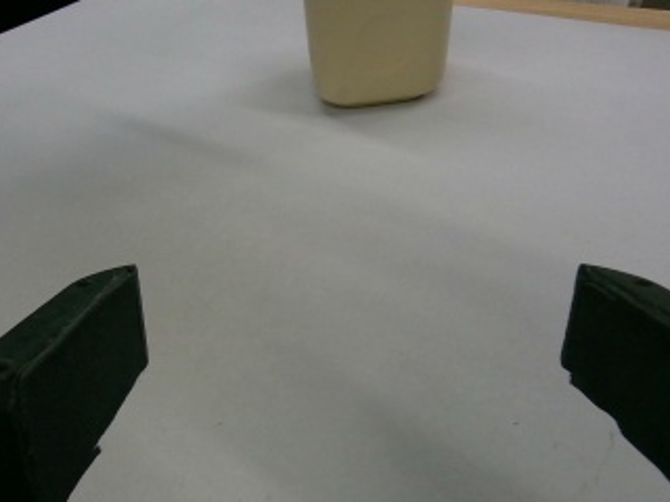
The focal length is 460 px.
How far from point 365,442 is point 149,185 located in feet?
0.610

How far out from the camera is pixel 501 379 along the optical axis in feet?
0.519

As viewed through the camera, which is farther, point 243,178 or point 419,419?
point 243,178

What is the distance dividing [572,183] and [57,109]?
1.144 feet

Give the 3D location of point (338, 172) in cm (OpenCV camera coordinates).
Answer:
(0.1, -4.2, 24.6)

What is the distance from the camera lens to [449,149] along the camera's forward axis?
25.2cm

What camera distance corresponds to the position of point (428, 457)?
14.2 centimetres

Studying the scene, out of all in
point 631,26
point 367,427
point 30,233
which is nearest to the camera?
point 367,427

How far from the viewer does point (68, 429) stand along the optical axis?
6.6 cm

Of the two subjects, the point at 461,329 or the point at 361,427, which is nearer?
the point at 361,427

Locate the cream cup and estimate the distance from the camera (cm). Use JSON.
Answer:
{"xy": [380, 47], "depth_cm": 25.7}

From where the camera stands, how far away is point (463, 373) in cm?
16.1

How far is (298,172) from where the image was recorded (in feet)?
0.818

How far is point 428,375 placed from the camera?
161 millimetres

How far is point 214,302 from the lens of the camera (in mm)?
191

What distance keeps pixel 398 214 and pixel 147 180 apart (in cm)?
14.5

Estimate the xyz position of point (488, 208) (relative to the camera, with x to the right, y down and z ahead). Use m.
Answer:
(0.072, -0.020, 0.217)

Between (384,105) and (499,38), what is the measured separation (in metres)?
0.123
